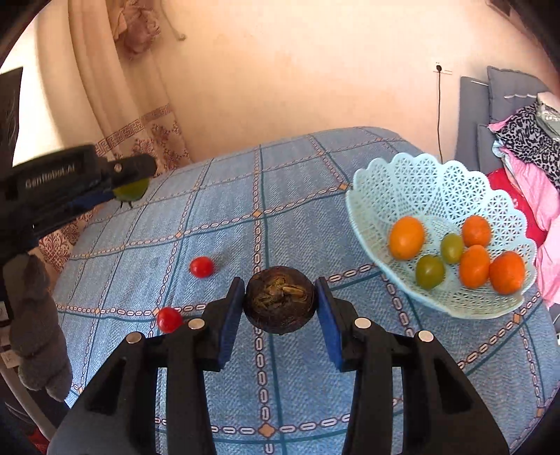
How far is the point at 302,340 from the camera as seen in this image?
6.46 inches

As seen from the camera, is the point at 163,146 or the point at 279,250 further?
the point at 163,146

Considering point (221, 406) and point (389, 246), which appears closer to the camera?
point (221, 406)

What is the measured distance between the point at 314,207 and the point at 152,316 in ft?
0.80

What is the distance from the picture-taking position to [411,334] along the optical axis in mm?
136

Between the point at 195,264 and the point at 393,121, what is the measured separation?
1231 mm

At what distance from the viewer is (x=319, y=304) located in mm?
106

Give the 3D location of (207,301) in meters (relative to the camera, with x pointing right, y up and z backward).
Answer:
(-0.076, -0.077, -0.214)

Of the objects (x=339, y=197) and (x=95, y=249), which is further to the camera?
(x=95, y=249)

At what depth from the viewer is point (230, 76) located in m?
0.84

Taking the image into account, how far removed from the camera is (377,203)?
0.718 feet

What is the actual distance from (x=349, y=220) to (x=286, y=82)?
3.076 ft

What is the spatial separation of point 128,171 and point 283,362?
18.2cm

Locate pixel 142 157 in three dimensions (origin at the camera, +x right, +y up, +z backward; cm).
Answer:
(-9.5, 5.1, -12.3)

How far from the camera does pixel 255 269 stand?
0.754ft

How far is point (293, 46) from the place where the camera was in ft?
2.42

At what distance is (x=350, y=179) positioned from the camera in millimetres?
292
